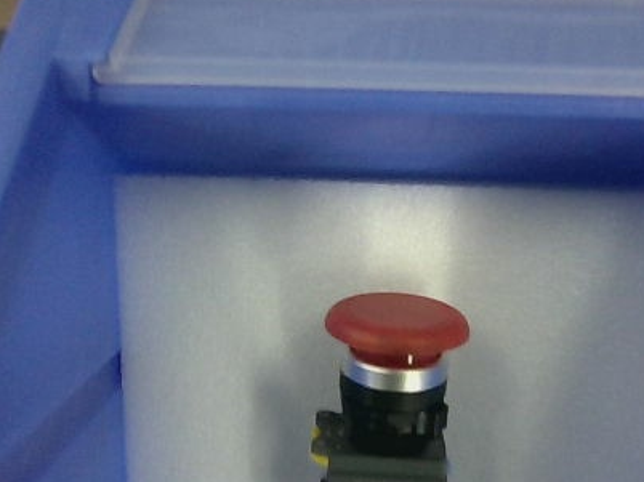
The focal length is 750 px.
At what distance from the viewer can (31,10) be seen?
0.184 meters

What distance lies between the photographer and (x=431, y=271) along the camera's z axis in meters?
0.219

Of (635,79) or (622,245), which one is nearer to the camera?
(635,79)

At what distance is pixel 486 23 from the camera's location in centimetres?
18.2

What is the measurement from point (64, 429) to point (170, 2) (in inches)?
4.25

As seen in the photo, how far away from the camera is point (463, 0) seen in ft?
0.613

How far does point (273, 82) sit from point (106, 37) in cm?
4.1

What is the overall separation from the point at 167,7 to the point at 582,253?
0.132m

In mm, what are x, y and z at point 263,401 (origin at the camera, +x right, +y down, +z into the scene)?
(-18, 49, 227)

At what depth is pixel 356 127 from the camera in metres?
0.185

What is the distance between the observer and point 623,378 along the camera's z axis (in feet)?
0.722

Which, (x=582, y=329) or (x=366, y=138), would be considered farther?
(x=582, y=329)

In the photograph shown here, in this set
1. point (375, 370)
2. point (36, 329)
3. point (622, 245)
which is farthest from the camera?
point (622, 245)

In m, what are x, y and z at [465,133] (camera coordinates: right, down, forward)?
(0.036, -0.027, 0.185)

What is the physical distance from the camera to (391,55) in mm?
176

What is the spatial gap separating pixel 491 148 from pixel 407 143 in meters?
0.022

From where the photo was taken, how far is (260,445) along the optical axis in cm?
22.9

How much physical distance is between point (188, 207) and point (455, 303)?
0.273ft

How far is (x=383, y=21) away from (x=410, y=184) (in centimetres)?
5.0

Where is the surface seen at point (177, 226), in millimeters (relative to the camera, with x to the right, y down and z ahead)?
(-42, -4, 220)

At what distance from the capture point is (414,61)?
0.575ft

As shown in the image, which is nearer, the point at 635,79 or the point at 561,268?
the point at 635,79

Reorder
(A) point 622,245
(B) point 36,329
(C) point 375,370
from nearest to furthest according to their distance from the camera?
(B) point 36,329, (C) point 375,370, (A) point 622,245
